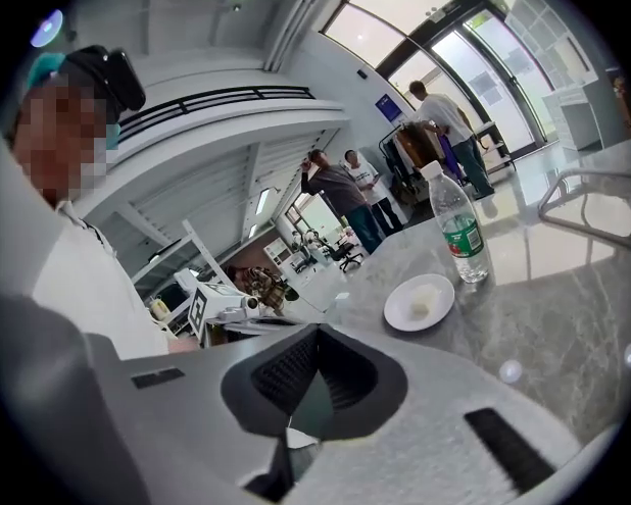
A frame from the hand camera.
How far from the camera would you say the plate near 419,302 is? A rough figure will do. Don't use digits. twenty-nine centimetres
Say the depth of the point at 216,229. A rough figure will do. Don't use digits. four hundred one centimetres
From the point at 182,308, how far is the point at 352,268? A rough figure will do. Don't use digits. three hundred thirty-one centimetres
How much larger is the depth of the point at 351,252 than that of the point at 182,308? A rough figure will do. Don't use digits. three hundred fourteen centimetres
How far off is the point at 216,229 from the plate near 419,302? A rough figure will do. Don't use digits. four hundred eighty-eight centimetres
